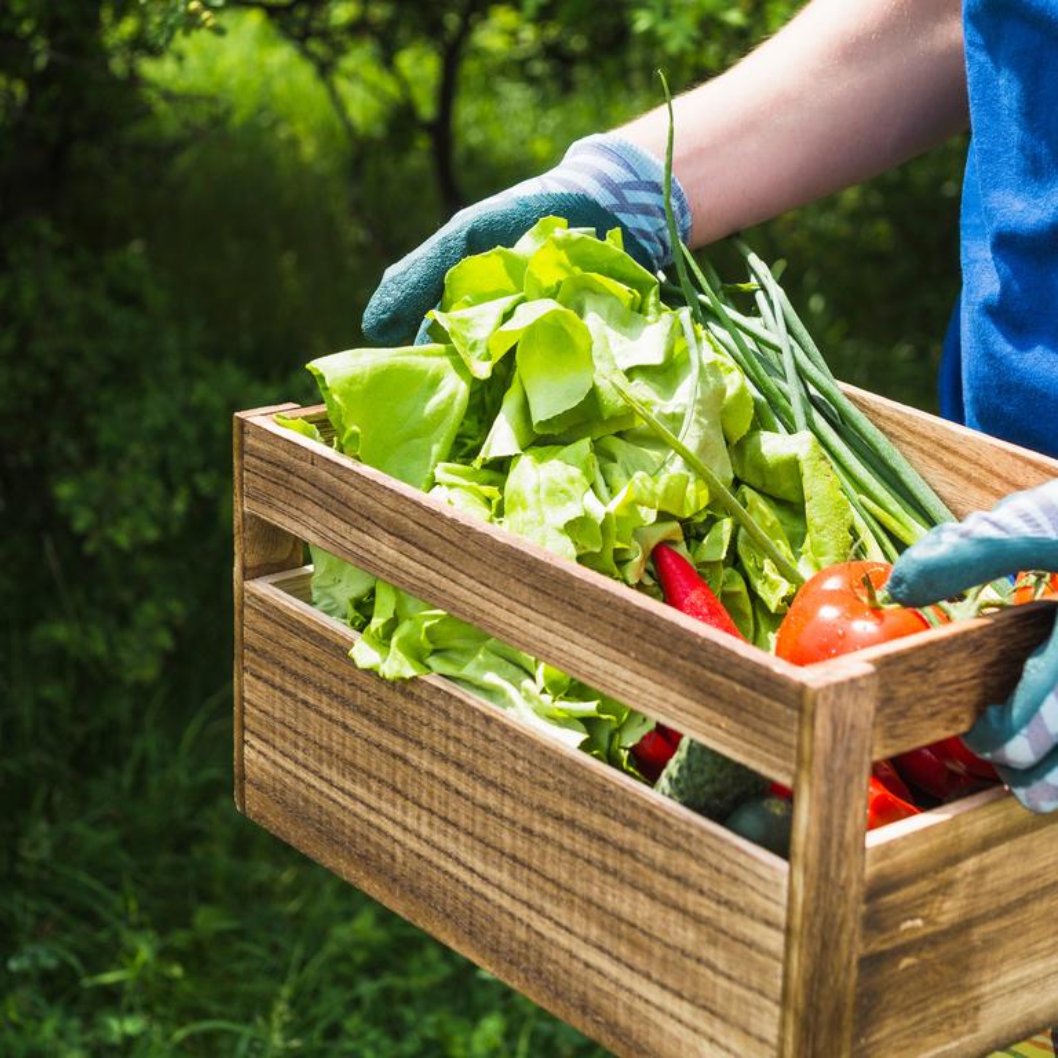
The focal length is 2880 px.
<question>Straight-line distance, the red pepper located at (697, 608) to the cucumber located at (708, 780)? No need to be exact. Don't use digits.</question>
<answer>fourteen centimetres</answer>
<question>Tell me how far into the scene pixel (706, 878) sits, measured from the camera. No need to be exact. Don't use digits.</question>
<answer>one hundred twenty centimetres</answer>
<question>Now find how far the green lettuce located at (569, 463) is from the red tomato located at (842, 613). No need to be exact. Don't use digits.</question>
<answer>seventeen centimetres</answer>
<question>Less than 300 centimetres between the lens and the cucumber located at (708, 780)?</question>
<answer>yes</answer>
